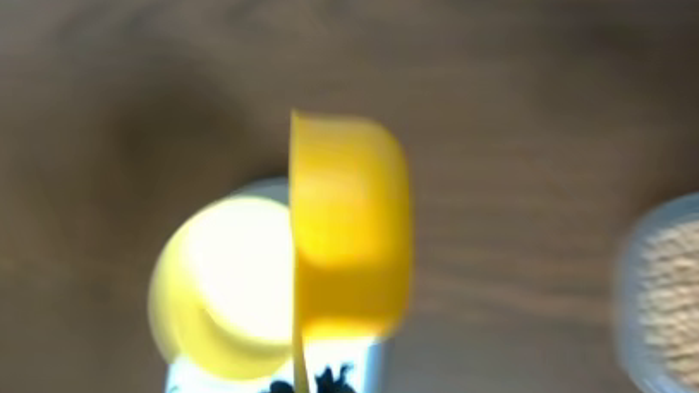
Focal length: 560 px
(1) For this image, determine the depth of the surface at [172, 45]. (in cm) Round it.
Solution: ~51 cm
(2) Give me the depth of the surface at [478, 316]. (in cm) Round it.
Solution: ~39 cm
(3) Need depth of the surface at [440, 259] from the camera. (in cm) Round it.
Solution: ~41 cm
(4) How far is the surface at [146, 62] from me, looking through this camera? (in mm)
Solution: ~515 mm
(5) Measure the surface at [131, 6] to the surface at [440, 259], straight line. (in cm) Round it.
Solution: ~38 cm
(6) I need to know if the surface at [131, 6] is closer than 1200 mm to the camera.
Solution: Yes
